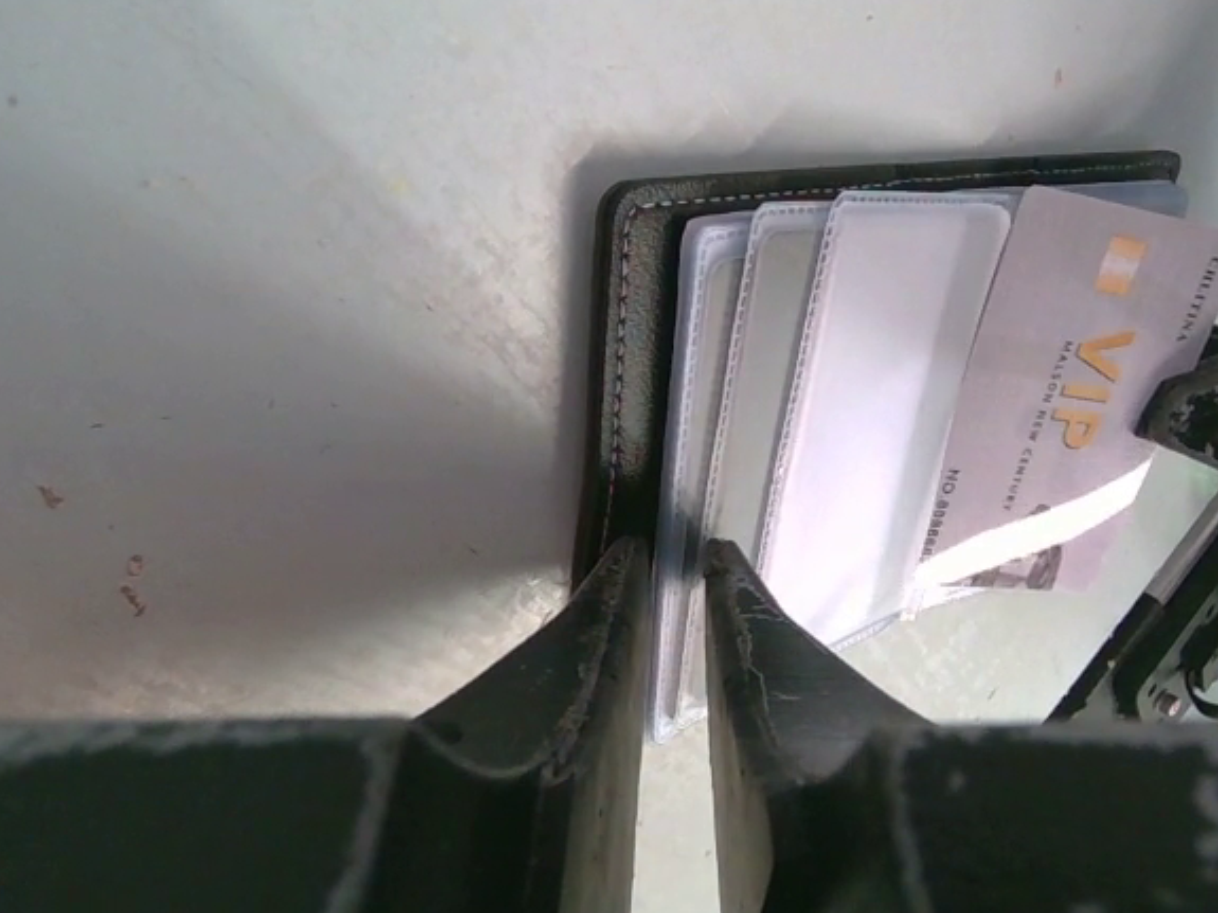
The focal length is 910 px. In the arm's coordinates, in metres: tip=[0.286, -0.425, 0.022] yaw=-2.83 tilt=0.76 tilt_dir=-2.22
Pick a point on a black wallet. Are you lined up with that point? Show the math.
Black wallet: at (649, 206)
Where the gripper would land if lowered straight down: (639, 532)
Gap right in the picture: about -0.002 m
Gap up in the picture: about 0.056 m
Picture right, in the arm's axes = (cos(yaw), sin(yaw)) = (cos(-2.83), sin(-2.83)) = (-0.952, -0.307)
Picture up, in the arm's axes = (-sin(yaw), cos(yaw)) = (0.307, -0.952)
Move = gap right * picture right + gap up * picture up = -0.002 * (-0.952, -0.307) + 0.056 * (0.307, -0.952) = (0.019, -0.053) m
Goal = tip + move = (0.286, -0.425) + (0.019, -0.053) = (0.305, -0.478) m
Length of the move = sqrt(0.019^2 + (-0.053)^2) = 0.056 m
Lined up (within 0.02 m)? 0.056 >= 0.02, so no
